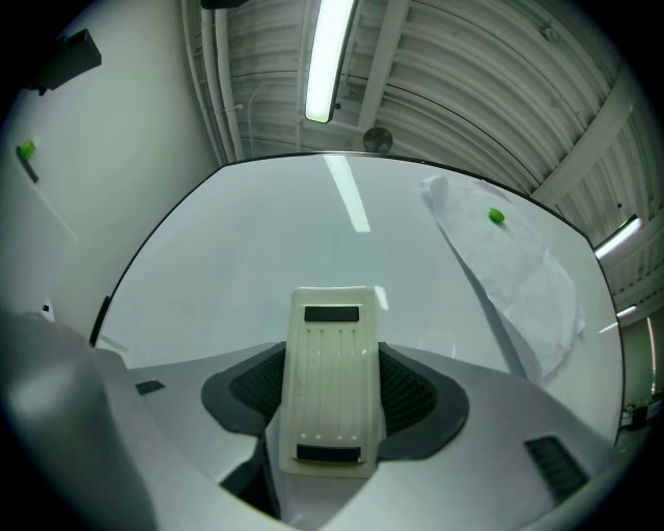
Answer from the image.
- the spot at pixel <209, 294> depth (cm): 15.7
- farthest of the spot at pixel <459, 296> and the spot at pixel <365, 368>: spot at pixel <459, 296>
- measured distance the spot at pixel <282, 207> to the spot at pixel <459, 296> (cm): 24.8
